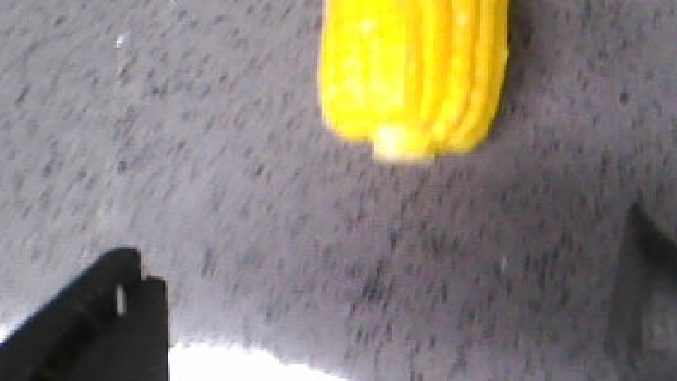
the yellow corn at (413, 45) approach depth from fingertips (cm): 11
